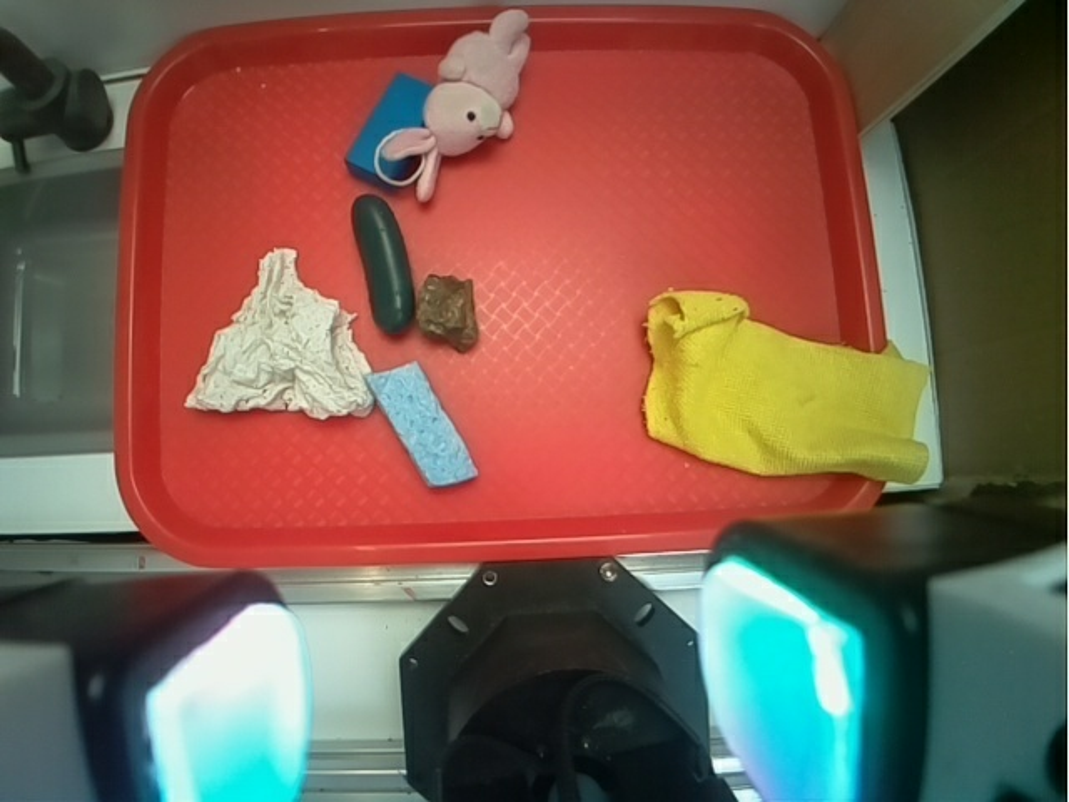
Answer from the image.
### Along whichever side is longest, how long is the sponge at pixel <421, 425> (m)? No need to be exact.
about 0.07m

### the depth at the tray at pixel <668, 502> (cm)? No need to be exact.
about 29cm

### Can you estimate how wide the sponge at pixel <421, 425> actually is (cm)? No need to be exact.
about 3cm

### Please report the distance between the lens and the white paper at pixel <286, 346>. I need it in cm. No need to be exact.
about 28cm

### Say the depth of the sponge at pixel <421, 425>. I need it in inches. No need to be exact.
about 11in

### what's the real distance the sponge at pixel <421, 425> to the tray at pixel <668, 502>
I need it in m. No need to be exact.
about 0.13m

